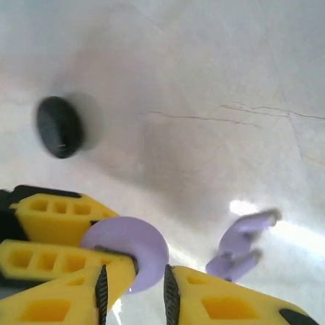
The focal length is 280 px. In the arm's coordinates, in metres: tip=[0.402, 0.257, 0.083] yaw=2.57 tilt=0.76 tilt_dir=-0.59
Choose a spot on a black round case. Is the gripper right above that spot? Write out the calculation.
Black round case: pixel (58, 126)
Spot straight below the gripper: (237, 195)
Error right in the picture ≈ -0.131 m
Error up in the picture ≈ 0.015 m
Picture right, in the arm's axes = (cos(yaw), sin(yaw)) = (cos(2.57), sin(2.57)) = (-0.841, 0.541)
Picture up, in the arm's axes = (-sin(yaw), cos(yaw)) = (-0.541, -0.841)
Move = error right × picture right + error up × picture up = -0.131 × (-0.841, 0.541) + 0.015 × (-0.541, -0.841) = (0.102, -0.083) m
New position = tip + move = (0.402, 0.257) + (0.102, -0.083) = (0.504, 0.174) m
Distance to move = √(0.102² + (-0.083)²) = 0.132 m
Lined up (within 0.02 m)? 0.132 ≥ 0.02, so no
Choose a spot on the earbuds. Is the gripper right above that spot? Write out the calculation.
Earbuds: pixel (238, 249)
Spot straight below the gripper: (237, 195)
Error right in the picture ≈ 0.010 m
Error up in the picture ≈ -0.021 m
Picture right, in the arm's axes = (cos(yaw), sin(yaw)) = (cos(2.57), sin(2.57)) = (-0.841, 0.541)
Picture up, in the arm's axes = (-sin(yaw), cos(yaw)) = (-0.541, -0.841)
Move = error right × picture right + error up × picture up = 0.010 × (-0.841, 0.541) + (-0.021) × (-0.541, -0.841) = (0.003, 0.023) m
New position = tip + move = (0.402, 0.257) + (0.003, 0.023) = (0.405, 0.280) m
Distance to move = √(0.003² + 0.023²) = 0.023 m
Lined up (within 0.02 m)? 0.023 ≥ 0.02, so no
